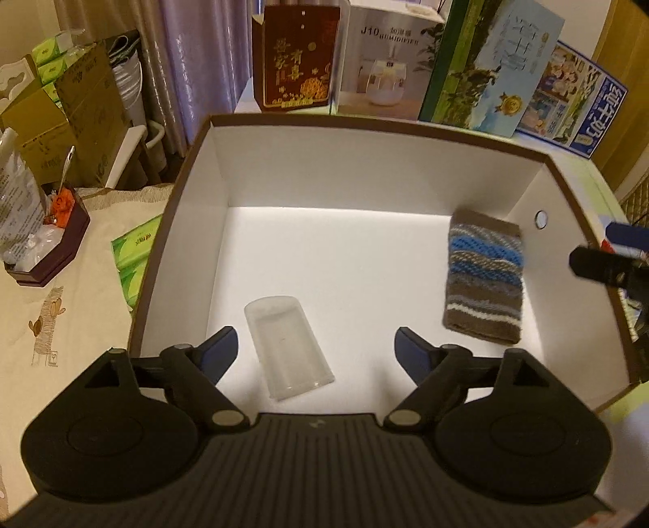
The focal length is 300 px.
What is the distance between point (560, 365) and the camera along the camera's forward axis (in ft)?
0.707

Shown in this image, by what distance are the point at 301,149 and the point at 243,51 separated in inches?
47.97

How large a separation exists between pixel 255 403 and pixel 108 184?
2.882ft

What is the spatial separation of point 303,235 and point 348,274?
60 millimetres

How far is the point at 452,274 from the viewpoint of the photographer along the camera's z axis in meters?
0.275

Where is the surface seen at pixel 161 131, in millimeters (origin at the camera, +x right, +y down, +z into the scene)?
(-722, -587, 1175)

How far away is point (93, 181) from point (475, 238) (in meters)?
0.958

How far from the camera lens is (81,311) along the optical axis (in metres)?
0.502

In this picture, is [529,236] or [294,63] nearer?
[529,236]

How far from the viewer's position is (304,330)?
250 mm

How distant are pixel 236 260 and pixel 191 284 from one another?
80 mm

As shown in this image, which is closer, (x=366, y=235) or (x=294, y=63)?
(x=366, y=235)

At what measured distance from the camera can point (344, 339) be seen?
0.824ft

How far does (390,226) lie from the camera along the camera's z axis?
1.033 ft

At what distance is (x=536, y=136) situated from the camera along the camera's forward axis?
47.3 cm

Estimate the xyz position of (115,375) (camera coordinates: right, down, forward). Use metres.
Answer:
(-0.065, 0.037, 0.076)

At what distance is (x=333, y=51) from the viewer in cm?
35.4

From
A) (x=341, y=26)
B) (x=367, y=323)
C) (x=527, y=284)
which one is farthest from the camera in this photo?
(x=341, y=26)

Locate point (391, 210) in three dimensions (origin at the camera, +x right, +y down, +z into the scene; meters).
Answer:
(0.079, -0.052, 0.320)

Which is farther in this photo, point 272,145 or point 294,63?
point 294,63

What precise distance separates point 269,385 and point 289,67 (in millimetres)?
386

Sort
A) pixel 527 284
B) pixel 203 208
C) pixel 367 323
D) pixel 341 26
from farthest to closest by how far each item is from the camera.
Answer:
1. pixel 341 26
2. pixel 527 284
3. pixel 367 323
4. pixel 203 208

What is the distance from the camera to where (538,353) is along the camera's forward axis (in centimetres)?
24.6
